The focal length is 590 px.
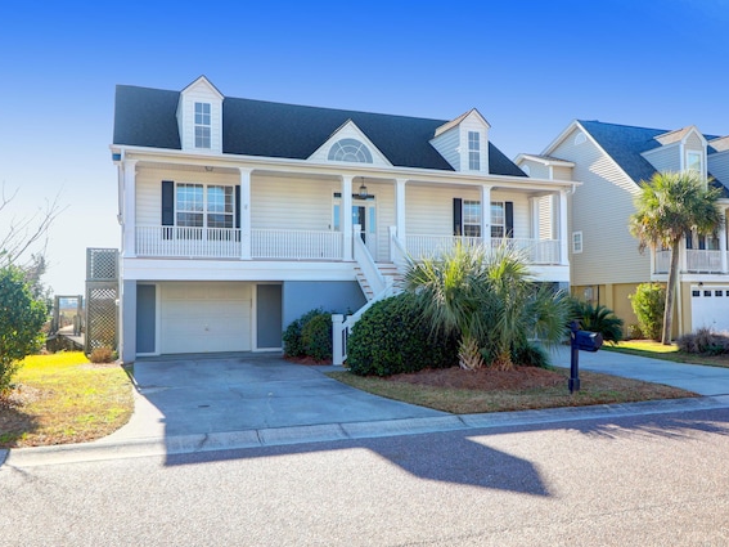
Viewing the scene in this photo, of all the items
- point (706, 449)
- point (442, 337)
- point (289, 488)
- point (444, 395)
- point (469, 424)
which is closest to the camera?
point (289, 488)

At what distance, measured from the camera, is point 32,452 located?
6.48 metres

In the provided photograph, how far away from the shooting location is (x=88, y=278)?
18297 millimetres

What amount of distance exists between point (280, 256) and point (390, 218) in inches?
174

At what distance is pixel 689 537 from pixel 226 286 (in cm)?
1536

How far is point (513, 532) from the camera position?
4.23 m

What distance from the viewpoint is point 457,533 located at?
4.23m

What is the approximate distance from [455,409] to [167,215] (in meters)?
11.3

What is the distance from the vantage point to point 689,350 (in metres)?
16.8

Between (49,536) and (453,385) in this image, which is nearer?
(49,536)

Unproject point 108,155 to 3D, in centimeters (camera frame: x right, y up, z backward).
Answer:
(-773, 358, -1789)

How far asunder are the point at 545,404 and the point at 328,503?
494cm

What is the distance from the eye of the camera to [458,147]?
19.5 m

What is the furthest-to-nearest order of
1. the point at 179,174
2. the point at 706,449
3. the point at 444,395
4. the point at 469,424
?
the point at 179,174 > the point at 444,395 > the point at 469,424 > the point at 706,449

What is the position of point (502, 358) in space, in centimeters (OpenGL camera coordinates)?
(257, -159, -1096)

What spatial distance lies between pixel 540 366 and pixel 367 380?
3.65 m

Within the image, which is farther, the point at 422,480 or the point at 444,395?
the point at 444,395

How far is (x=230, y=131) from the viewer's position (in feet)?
60.7

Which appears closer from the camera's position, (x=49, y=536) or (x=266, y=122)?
(x=49, y=536)

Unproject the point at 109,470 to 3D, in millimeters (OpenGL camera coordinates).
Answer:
(-2555, -1975, -5940)

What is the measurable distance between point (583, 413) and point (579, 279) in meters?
20.0

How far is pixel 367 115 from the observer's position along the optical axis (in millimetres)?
22079

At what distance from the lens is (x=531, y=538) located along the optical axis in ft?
13.5
